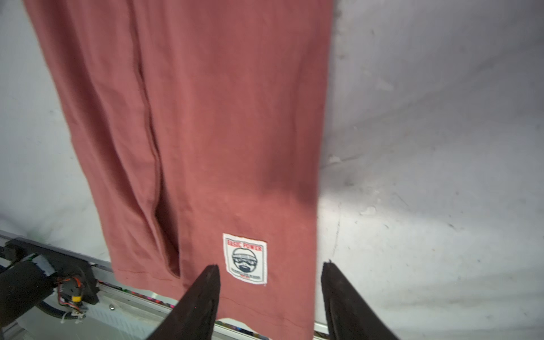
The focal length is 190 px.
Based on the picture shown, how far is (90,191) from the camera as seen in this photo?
21.3 centimetres

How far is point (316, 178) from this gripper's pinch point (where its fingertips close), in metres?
0.064

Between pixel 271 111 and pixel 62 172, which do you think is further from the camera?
pixel 62 172

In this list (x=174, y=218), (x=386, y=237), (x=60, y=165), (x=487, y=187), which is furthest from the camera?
(x=60, y=165)

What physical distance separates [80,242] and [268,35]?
13.33 inches

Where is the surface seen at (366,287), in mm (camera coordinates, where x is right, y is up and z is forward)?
(74, -87, 145)

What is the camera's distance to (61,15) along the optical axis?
0.481ft

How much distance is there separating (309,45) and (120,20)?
0.132 meters

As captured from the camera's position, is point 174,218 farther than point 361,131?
Yes

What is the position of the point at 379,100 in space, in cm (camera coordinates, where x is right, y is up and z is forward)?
(6.1, 3.4, 10.6)

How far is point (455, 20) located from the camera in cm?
8.8

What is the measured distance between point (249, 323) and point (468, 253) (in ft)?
0.616

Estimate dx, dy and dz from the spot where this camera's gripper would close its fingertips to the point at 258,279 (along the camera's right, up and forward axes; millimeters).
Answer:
(-9, -44, 74)

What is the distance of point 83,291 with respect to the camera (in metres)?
0.276

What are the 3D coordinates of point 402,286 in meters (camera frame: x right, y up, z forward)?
(0.095, -0.081, 0.136)

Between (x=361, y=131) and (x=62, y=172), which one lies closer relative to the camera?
(x=361, y=131)

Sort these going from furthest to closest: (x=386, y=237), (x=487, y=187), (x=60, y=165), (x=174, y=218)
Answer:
1. (x=60, y=165)
2. (x=174, y=218)
3. (x=386, y=237)
4. (x=487, y=187)

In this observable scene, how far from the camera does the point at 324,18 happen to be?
101 millimetres

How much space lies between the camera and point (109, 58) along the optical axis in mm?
145

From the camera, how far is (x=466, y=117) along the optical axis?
97 millimetres

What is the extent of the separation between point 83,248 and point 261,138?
0.308 m

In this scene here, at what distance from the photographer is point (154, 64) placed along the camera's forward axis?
5.25 inches

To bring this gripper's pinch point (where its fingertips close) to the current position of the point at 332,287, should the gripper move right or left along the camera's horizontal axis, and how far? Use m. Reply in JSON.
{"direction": "right", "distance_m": 0.028}

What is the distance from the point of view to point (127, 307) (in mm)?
269

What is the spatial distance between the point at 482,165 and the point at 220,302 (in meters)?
0.227

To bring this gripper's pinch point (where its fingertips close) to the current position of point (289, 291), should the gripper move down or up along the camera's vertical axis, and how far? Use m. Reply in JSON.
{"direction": "down", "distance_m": 0.050}

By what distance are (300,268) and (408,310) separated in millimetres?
82
